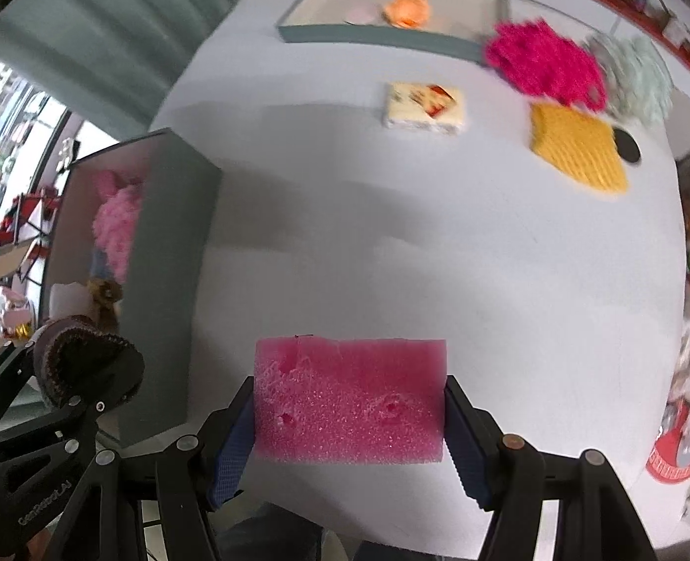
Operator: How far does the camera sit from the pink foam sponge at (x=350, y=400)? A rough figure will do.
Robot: I'd say 98 mm.
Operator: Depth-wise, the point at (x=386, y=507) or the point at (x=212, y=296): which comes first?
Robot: That would be the point at (x=386, y=507).
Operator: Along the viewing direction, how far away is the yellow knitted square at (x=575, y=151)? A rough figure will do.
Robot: Approximately 226 mm.
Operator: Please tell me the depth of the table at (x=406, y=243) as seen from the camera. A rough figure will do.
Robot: Approximately 255 mm.
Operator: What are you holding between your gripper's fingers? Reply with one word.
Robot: Sponge
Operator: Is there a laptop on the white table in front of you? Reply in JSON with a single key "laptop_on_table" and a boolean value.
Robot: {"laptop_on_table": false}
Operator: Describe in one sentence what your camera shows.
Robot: A black gripper holds a pink sponge-like block over a white table that has a small cream-coloured packet, a yellow knitted piece, bundles of pink and pale green yarn-like material, and grey-sided boxes of soft items on it, while part of another robot arm shows at the lower left.
